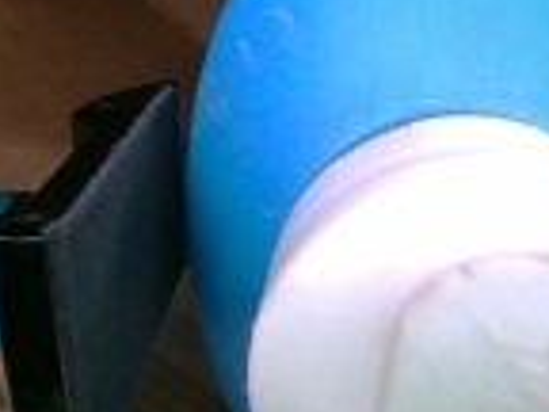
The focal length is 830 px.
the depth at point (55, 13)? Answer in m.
0.186 m
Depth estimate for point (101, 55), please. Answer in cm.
18.8 cm
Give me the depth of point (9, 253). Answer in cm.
7.2 cm
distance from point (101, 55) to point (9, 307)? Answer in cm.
12.2 cm
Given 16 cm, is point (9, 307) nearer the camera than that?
Yep
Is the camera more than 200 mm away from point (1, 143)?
Nope
